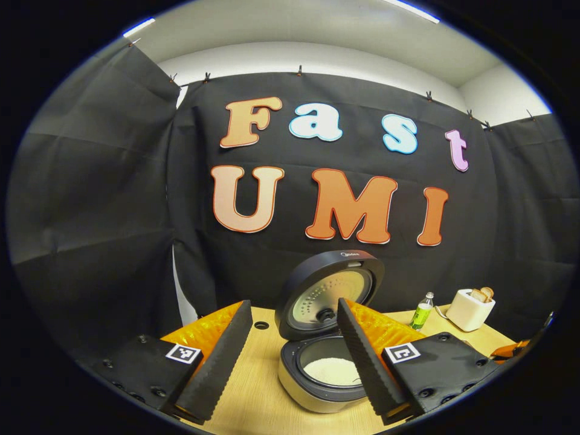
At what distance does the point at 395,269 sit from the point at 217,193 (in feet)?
2.803

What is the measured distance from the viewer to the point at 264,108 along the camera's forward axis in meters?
0.749

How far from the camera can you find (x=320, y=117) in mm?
719

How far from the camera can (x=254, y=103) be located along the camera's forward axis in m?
0.752

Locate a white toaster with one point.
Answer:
[469,308]

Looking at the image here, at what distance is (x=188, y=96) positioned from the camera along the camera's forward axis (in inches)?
30.49

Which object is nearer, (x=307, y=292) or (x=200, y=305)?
(x=307, y=292)

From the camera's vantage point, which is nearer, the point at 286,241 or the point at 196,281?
the point at 286,241

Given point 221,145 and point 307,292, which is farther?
point 221,145

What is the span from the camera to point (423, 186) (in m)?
0.671

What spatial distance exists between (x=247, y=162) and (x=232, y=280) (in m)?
0.620

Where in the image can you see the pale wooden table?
(261, 393)

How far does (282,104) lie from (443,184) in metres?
0.838

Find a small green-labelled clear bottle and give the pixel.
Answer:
[422, 312]

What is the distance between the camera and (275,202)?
2.507ft

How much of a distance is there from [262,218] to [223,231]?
0.206 metres

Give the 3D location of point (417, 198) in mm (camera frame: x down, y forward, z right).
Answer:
(-93, 675, 527)

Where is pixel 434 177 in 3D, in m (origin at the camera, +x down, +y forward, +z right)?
(-0.202, 0.662, 0.632)

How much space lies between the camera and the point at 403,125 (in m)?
0.660

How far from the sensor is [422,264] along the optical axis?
2.244 feet

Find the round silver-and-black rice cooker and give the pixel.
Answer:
[321, 377]
